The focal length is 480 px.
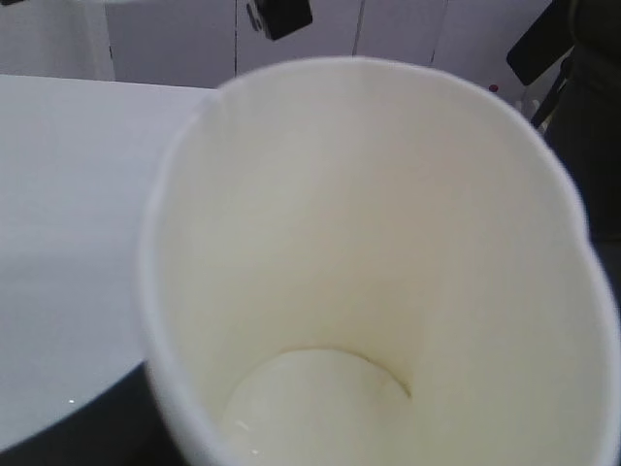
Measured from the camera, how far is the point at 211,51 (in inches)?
60.39

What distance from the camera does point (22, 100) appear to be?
409 mm

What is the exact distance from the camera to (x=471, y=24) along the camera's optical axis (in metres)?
1.809

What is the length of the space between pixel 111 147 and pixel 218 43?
49.53 inches

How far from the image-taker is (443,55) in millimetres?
1873

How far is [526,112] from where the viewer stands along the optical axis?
6.713 ft

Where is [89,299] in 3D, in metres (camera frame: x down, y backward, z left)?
(0.044, -0.256, 0.118)

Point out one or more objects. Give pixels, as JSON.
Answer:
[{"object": "cup", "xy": [379, 263]}]

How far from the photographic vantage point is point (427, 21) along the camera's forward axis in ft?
5.783

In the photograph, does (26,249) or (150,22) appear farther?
(150,22)

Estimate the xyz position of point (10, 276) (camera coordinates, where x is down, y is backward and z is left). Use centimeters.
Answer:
(3.2, -26.2, 16.3)

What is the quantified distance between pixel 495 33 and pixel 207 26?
43.11 inches

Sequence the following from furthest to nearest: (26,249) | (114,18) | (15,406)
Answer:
(114,18) → (26,249) → (15,406)

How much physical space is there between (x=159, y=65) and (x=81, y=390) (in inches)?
58.65

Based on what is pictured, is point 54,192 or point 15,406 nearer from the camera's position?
point 15,406

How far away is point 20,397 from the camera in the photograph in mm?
211

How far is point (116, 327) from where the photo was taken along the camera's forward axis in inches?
9.63

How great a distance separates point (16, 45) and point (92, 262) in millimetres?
1013
